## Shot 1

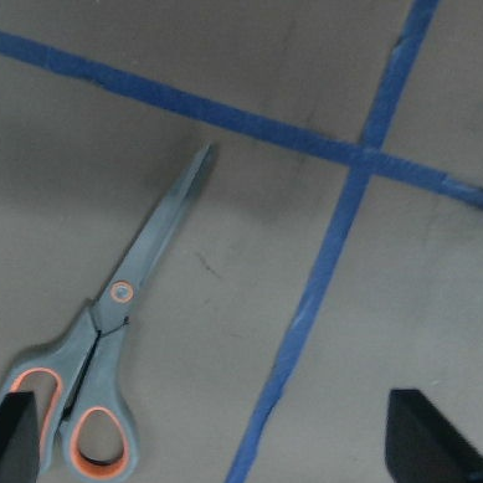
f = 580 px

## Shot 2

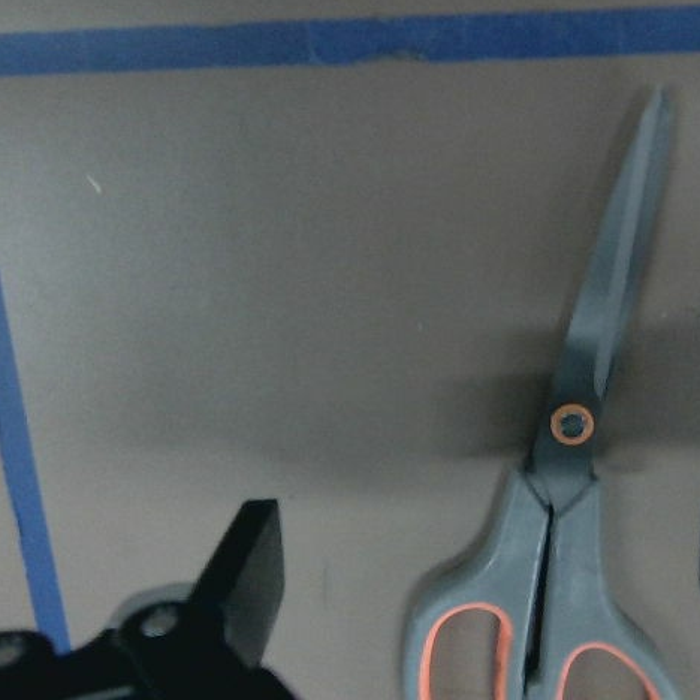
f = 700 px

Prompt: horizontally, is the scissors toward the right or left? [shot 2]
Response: right

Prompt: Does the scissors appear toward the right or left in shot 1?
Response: left

